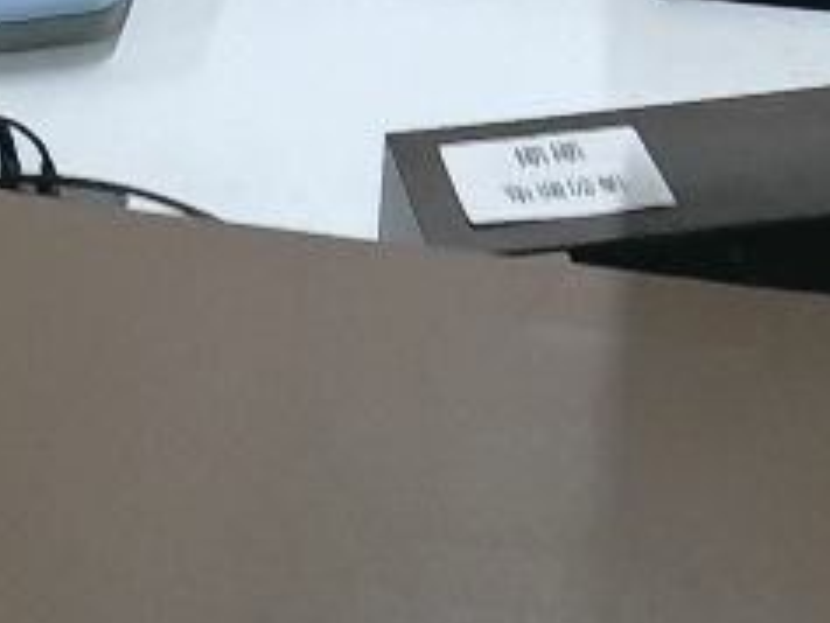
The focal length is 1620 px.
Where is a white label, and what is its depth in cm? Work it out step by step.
Location: (555, 173)
Opposite edges: (453, 187), (655, 167)
Size in pixels = sqrt((655 - 453)**2 + (187 - 167)**2) = 203 px
Physical size ~ 7.8 cm
Distance = focal length * physical size / size in pixels = 1620 * 7.8 / 203 = 62.2 cm
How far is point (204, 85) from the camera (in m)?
0.77
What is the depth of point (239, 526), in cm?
45.7
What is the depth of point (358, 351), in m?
0.51
